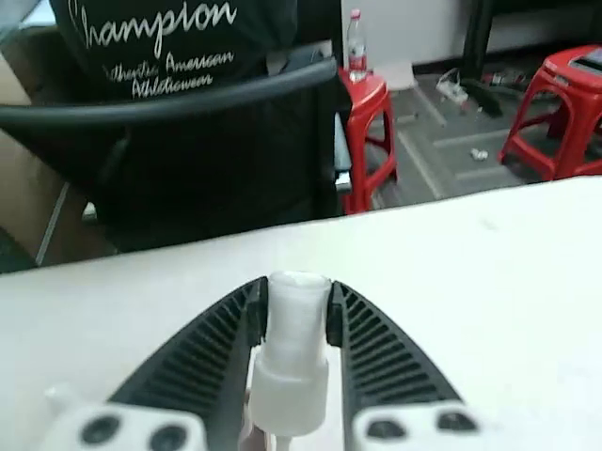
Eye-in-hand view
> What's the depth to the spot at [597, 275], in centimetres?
45.4cm
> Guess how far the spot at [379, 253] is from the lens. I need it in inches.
20.1in
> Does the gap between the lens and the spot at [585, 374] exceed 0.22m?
yes
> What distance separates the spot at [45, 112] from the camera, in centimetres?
49.4cm
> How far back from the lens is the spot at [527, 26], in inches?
81.2in
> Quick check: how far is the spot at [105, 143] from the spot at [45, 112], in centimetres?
10.2cm
